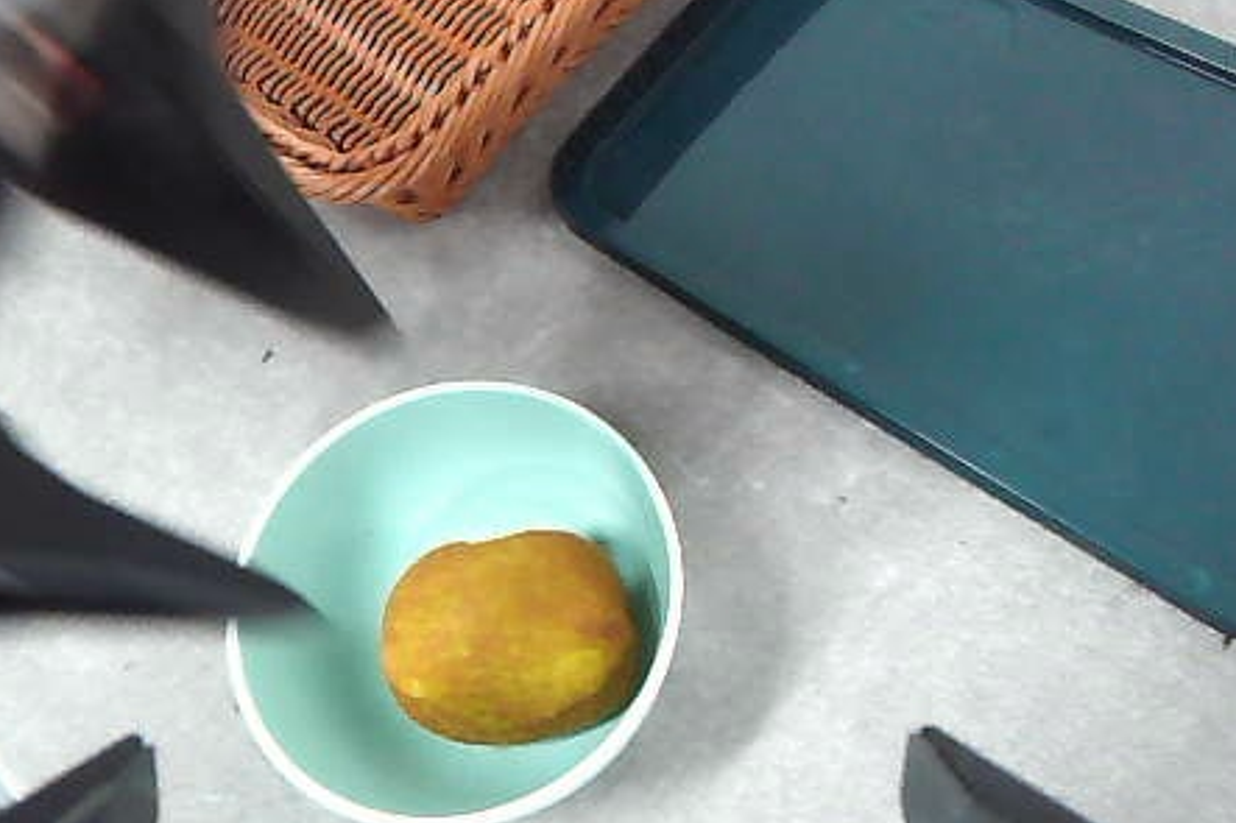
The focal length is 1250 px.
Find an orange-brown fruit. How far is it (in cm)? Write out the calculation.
Position in the image: (509, 631)
Opposite edges: (384, 661), (634, 618)
Size in the image = √((634 - 384)² + (661 - 618)²) = 254 px
Physical size ≈ 6.6 cm
Depth = focal length · physical size / size in the image = 1250 · 6.6 / 254 = 32.5 cm
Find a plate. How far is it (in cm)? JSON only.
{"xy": [1011, 224], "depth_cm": 38.4}
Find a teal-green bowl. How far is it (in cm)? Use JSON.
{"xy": [347, 506], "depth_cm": 36.1}
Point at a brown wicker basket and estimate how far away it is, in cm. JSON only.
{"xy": [372, 1], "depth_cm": 47.4}
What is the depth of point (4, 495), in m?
0.183
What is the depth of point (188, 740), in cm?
37.9
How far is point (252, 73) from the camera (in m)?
0.472
